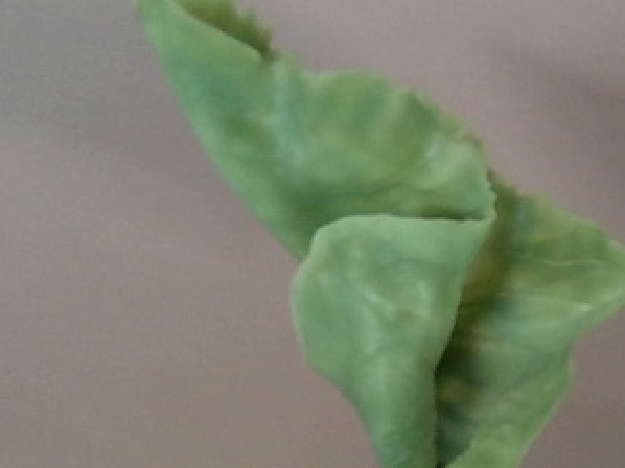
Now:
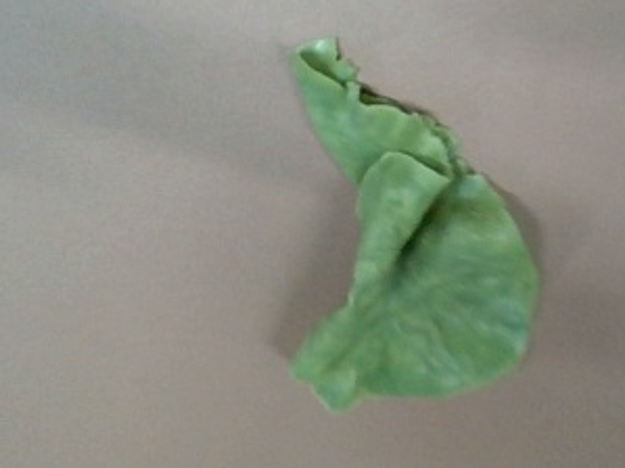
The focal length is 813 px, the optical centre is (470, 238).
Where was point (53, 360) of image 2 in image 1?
[55, 271]
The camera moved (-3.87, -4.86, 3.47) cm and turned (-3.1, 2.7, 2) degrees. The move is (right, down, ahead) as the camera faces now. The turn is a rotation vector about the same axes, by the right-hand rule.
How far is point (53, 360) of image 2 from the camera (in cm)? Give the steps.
In image 1: (55, 271)
Lens distortion: small
With the camera's turn undone = (55, 271) rotated by (3.1, -2.7, -2) degrees = (7, 243)
Parallax in y = 243 - 360 = -117 px
Pixels from centre = 243 - 238 = 5 px
Depth = (focal length × move down - pixels from centre × move ahead) / parallax = (813 × (-4.86) - 5 × 3.47) / (-117) = (-3951.18 - 17.35) / (-117) = -3968.53 / (-117) = 33.9 cm
